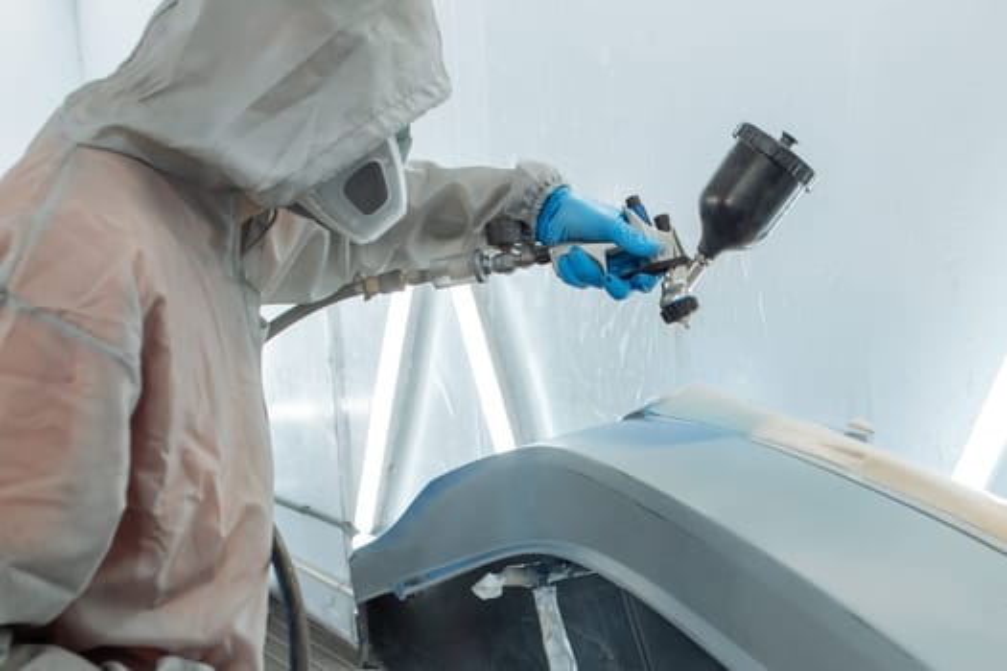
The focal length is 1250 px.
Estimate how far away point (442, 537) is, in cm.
133.6
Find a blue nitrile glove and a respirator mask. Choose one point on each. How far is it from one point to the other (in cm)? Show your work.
Blue nitrile glove: at (595, 229), depth ≈ 140.3 cm
Respirator mask: at (363, 194), depth ≈ 117.7 cm
Offset in the image plane ≈ 23.5 cm
Depth offset = 140.3 − 117.7 = 22.6 cm
Distance = √(offset in the image plane² + depth offset²) = √(23.5² + 22.6²) = 32.6 cm
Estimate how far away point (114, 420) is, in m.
1.009
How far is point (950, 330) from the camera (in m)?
1.460
